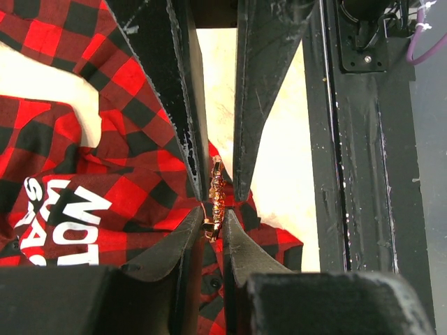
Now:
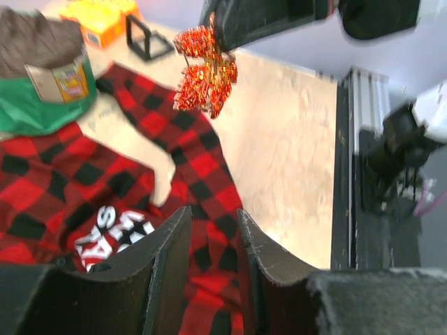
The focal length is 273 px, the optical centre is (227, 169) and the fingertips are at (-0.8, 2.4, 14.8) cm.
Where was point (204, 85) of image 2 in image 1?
out of view
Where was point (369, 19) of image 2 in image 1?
out of view
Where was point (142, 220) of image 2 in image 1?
[71, 187]
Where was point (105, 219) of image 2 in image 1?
[34, 194]
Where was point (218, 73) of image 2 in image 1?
out of view
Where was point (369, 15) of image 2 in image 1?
out of view
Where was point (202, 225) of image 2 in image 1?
[152, 157]
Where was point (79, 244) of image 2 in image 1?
[18, 230]
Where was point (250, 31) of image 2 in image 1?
out of view
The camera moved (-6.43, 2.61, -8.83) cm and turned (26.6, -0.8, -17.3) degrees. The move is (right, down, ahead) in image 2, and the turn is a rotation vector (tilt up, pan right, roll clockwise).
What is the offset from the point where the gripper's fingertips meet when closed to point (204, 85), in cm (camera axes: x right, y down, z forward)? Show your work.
Match in image 1: out of view, so can't triangulate
Depth by eye ≈ 12.5 cm
Right of the camera = (x − centre x) × depth ÷ focal length = (204 − 227) × 12.5 ÷ 273 = -1.1 cm
Down from the camera = (y − centre y) × depth ÷ focal length = (85 − 169) × 12.5 ÷ 273 = -3.8 cm
Offset = (right, down, depth) − fingertips = (-1.1, -3.8, 12.5) − (-0.8, 2.4, 14.8) = (-0.3, -6.2, -2.3) cm
Between the fingers? no
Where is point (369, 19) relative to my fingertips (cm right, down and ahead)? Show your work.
Match in image 1: out of view, so can't triangulate
Depth by eye ≈ 23.8 cm
Right of the camera ≈ 12.5 cm
Down from the camera ≈ -13.3 cm
Offset = (right, down, depth) − fingertips = (12.5, -13.3, 23.8) − (-0.8, 2.4, 14.8) = (13.3, -15.7, 9.0) cm
Between the fingers? no
